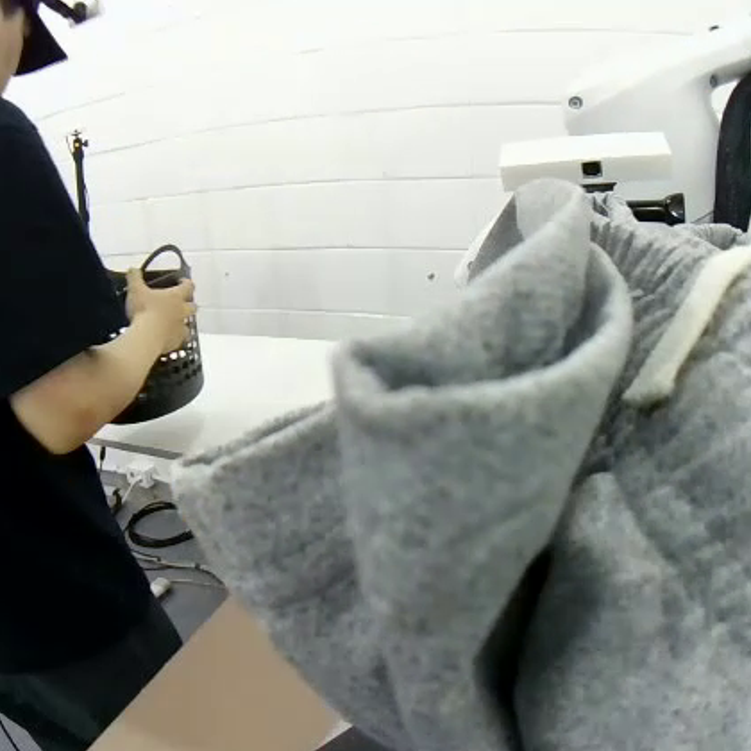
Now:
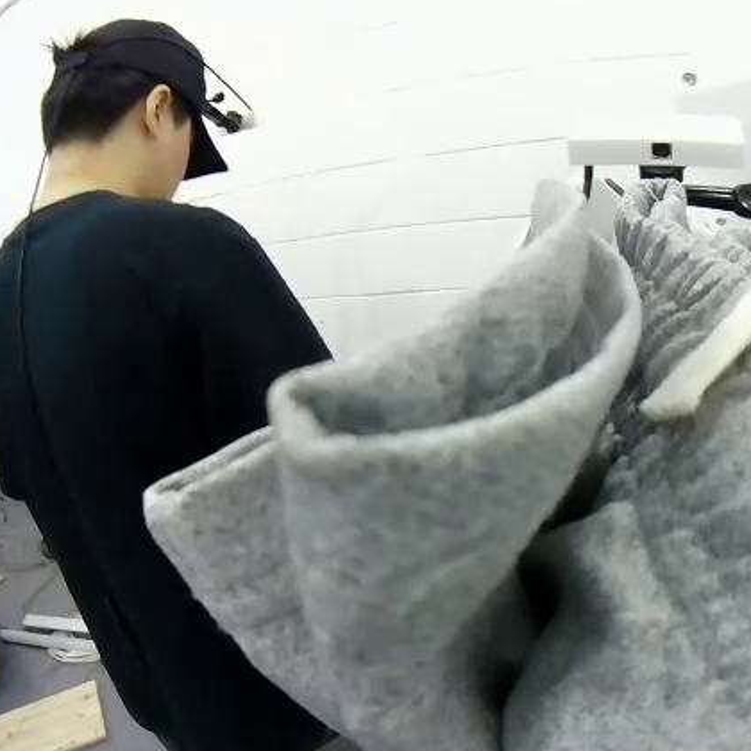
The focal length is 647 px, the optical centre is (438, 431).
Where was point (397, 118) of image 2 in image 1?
[315, 75]
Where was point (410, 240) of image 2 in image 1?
[314, 194]
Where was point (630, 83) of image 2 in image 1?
[542, 53]
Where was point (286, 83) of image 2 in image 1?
[216, 35]
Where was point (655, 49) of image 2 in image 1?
[570, 22]
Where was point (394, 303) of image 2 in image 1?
[294, 255]
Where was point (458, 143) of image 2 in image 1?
[370, 102]
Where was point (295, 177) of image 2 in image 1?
[213, 127]
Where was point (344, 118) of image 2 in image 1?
[265, 72]
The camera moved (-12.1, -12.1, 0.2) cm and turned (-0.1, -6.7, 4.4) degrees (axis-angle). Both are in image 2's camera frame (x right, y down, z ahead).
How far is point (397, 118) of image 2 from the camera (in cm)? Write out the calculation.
Match in image 1: (315, 75)
Lens distortion: too large to triangulate
Depth by eye ~ 165.4 cm
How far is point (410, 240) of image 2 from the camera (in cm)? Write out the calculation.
Match in image 1: (314, 194)
Lens distortion: too large to triangulate
Depth by eye ~ 180.1 cm
